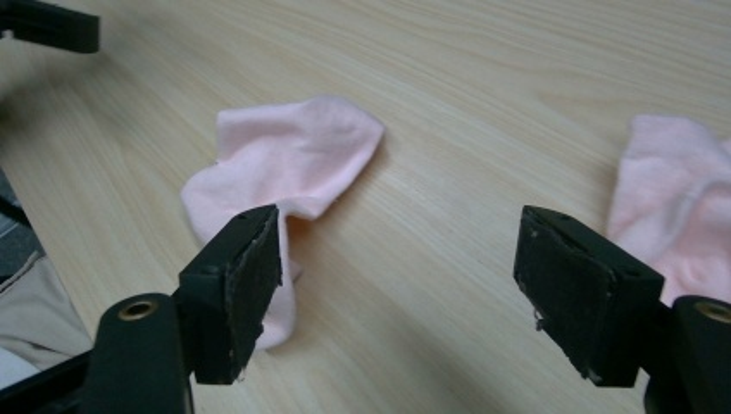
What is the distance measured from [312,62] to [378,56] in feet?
0.142

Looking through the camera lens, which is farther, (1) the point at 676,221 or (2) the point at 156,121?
(2) the point at 156,121

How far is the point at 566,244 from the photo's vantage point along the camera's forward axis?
8.1 cm

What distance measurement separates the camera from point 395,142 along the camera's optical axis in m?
0.199

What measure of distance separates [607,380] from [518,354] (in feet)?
0.236

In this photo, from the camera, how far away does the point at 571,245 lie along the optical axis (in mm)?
80

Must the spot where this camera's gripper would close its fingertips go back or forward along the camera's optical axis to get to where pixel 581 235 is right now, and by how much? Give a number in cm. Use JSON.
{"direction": "back", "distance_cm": 3.1}

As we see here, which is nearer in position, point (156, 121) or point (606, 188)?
point (606, 188)

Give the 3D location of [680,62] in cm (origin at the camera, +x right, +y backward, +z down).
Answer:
(16.5, -19.4, -7.6)

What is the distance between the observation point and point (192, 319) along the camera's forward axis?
0.069 metres

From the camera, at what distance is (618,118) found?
183mm

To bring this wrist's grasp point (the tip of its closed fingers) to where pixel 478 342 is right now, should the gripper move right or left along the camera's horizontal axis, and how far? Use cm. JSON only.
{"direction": "right", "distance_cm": 3.5}

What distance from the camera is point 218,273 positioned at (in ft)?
0.224

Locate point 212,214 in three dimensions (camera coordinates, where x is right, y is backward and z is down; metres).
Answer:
(-0.074, -0.182, 0.003)

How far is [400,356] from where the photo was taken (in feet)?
0.480

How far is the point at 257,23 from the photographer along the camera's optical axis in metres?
0.281

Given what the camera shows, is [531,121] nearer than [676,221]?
No

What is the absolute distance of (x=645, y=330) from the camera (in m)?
0.068

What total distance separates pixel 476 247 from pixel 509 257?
0.014 m

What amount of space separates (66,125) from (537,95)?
306mm

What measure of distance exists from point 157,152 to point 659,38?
296mm

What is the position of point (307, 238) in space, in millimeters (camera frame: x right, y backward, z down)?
(-27, -180, 15)

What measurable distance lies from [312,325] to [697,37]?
24.9 centimetres

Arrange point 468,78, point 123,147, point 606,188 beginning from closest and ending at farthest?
point 606,188, point 468,78, point 123,147

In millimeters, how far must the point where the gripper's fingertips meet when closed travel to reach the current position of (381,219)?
65

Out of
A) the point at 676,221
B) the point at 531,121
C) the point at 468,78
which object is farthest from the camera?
the point at 468,78

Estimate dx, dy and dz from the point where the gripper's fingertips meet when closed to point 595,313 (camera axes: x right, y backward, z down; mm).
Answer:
(35, 41, 12)
